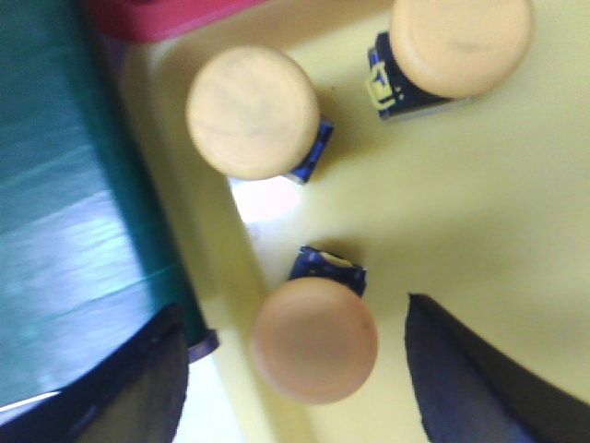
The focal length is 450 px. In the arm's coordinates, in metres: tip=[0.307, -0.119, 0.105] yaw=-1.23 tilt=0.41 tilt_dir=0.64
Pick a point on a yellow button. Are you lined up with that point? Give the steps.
Yellow button: at (253, 108)
Where the gripper would land: (307, 319)
Error right in the picture ~ -0.014 m
Error up in the picture ~ 0.063 m
Picture right, in the arm's axes = (cos(yaw), sin(yaw)) = (cos(-1.23), sin(-1.23)) = (0.334, -0.942)
Picture up, in the arm's axes = (-sin(yaw), cos(yaw)) = (0.942, 0.334)
Move = error right * picture right + error up * picture up = -0.014 * (0.334, -0.942) + 0.063 * (0.942, 0.334) = (0.055, 0.034) m
Goal = tip + move = (0.307, -0.119) + (0.055, 0.034) = (0.362, -0.085) m
Length of the move = sqrt(0.055**2 + 0.034**2) = 0.065 m
Lined up (within 0.02 m)? 0.065 >= 0.02, so no
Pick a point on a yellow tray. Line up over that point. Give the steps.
Yellow tray: at (462, 207)
Where the gripper would land: (307, 319)
Error right in the picture ~ 0.063 m
Error up in the picture ~ 0.034 m
Picture right, in the arm's axes = (cos(yaw), sin(yaw)) = (cos(-1.23), sin(-1.23)) = (0.334, -0.942)
Picture up, in the arm's axes = (-sin(yaw), cos(yaw)) = (0.942, 0.334)
Move = error right * picture right + error up * picture up = 0.063 * (0.334, -0.942) + 0.034 * (0.942, 0.334) = (0.053, -0.048) m
Goal = tip + move = (0.307, -0.119) + (0.053, -0.048) = (0.360, -0.167) m
Length of the move = sqrt(0.053**2 + (-0.048)**2) = 0.072 m
Lined up before the move (within 0.02 m)? 0.072 >= 0.02, so no
